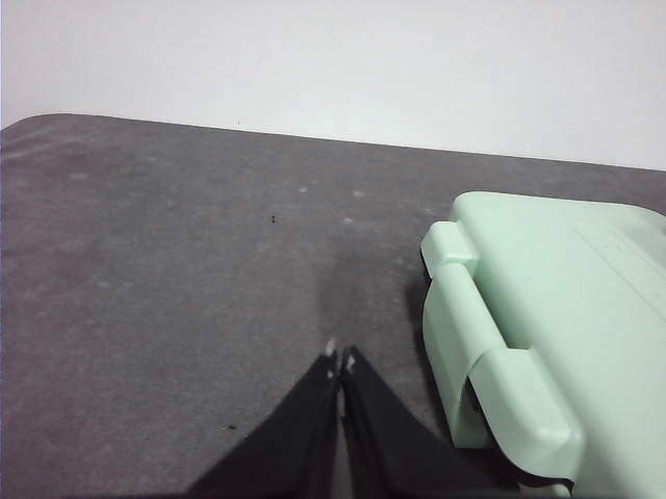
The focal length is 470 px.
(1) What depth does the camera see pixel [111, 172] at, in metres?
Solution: Roughly 0.519 m.
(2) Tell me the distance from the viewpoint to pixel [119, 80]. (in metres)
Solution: It's roughly 0.648 m from the lens.
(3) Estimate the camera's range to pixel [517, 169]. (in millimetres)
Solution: It's roughly 672 mm from the lens.
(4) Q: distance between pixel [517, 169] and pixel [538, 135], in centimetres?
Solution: Just about 9.4 cm.
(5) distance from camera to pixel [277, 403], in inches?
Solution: Somewhere near 10.8 in.
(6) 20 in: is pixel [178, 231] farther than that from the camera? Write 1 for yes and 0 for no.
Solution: 0
